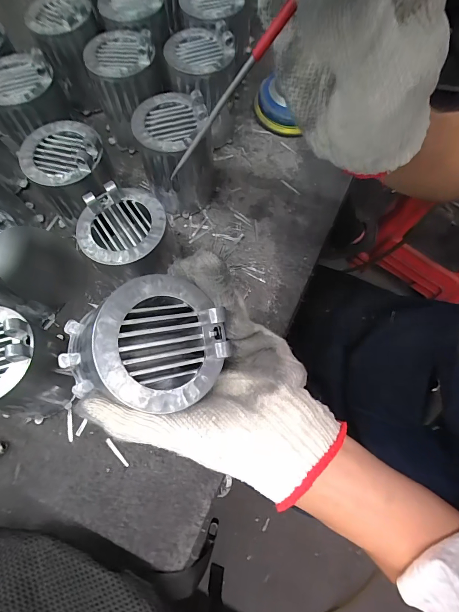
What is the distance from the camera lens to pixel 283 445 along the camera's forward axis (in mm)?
198

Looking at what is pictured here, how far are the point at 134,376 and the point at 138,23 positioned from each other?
47.2cm

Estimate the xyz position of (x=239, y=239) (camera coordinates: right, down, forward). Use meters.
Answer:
(0.014, -0.089, 0.435)

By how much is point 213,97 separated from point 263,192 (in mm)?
136

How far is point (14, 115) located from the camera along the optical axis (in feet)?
1.27

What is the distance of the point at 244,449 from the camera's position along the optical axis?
197 mm

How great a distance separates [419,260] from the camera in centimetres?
102.3

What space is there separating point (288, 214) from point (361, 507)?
0.35 meters

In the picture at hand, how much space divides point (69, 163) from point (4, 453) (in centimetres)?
31.9

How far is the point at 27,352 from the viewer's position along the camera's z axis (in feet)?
0.89

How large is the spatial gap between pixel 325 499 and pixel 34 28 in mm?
622

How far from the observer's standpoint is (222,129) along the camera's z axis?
476mm

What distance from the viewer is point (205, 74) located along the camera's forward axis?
390mm

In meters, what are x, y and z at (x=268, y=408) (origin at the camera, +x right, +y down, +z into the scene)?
(0.025, 0.065, 0.207)

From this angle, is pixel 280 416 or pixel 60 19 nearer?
pixel 280 416

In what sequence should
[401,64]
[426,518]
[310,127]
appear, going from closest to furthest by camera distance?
[401,64] → [310,127] → [426,518]

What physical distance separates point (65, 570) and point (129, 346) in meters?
0.22

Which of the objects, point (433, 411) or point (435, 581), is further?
point (433, 411)

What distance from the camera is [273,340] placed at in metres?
0.23

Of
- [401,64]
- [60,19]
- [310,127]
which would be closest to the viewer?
[401,64]

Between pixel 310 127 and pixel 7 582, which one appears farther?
pixel 7 582

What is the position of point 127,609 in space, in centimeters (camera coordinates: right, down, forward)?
(-8.2, 24.6, 26.4)

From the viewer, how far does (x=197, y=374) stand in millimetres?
217
